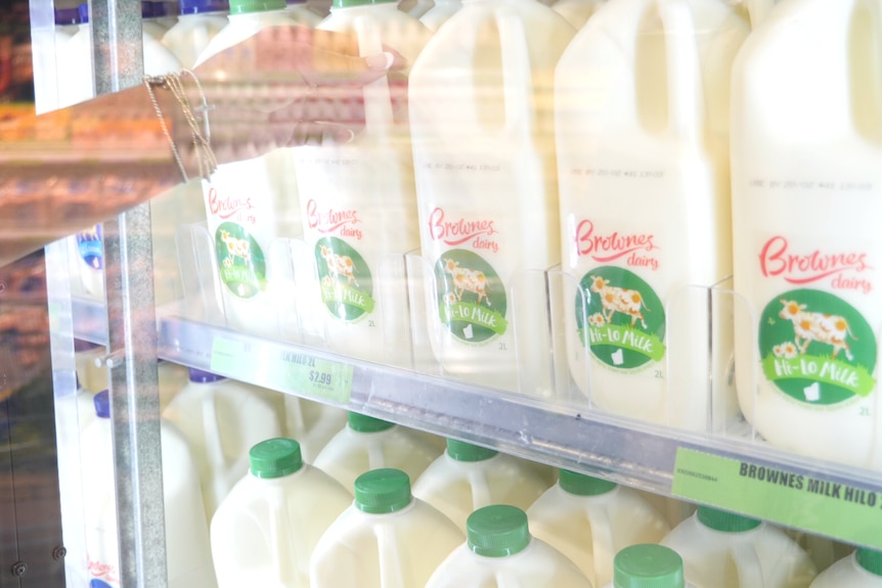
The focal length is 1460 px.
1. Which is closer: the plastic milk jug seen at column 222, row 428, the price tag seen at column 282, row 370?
the price tag
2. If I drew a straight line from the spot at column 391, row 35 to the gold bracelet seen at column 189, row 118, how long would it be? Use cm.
about 15.0cm
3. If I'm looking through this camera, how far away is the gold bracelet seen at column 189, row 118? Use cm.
about 99.2cm
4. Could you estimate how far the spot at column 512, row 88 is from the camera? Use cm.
about 91.3cm
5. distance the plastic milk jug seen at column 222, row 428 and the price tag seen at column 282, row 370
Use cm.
about 26.2cm
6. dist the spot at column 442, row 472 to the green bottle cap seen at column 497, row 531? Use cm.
about 17.9cm
